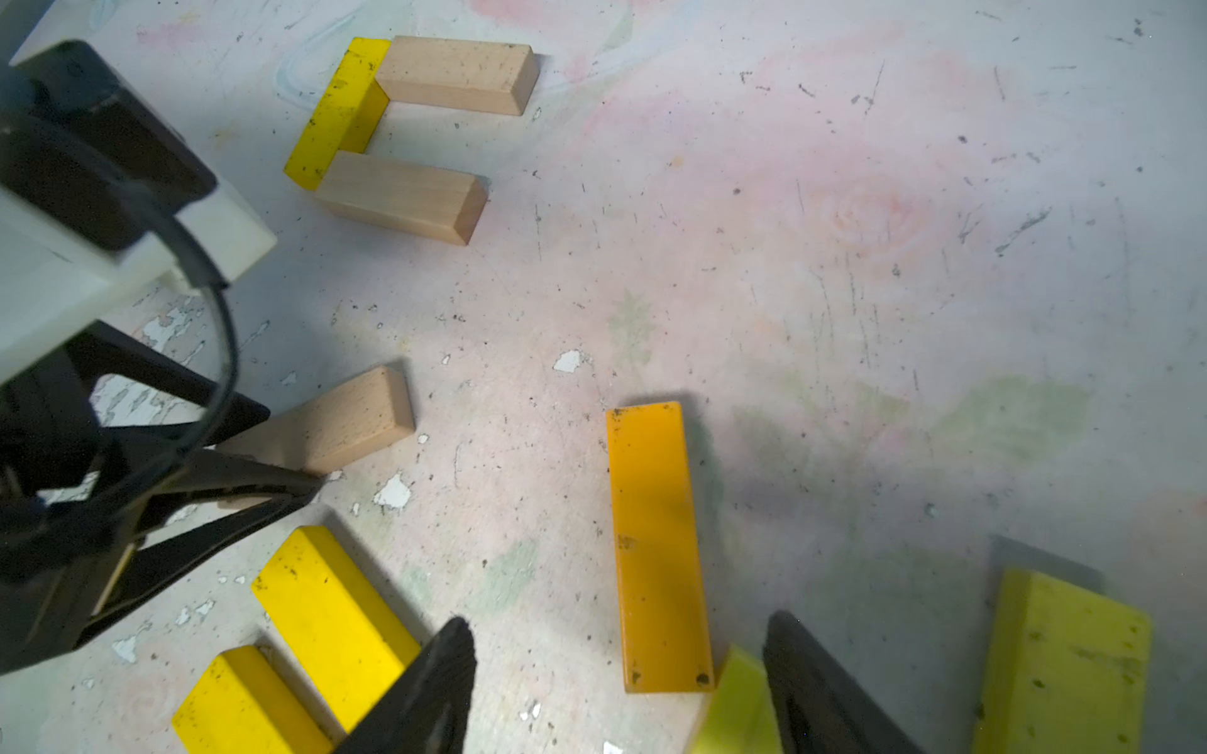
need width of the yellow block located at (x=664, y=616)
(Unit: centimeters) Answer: Close to 2.9 centimeters.
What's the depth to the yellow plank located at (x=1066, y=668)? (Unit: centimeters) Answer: The yellow plank located at (x=1066, y=668) sits about 12.0 centimeters away.
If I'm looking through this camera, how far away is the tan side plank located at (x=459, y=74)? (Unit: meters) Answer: Estimated at 0.230 meters.
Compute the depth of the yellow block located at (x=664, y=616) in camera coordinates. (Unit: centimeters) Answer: Its depth is about 14.3 centimeters.
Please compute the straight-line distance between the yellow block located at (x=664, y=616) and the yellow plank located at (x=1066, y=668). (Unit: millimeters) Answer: My estimate is 114 millimeters.
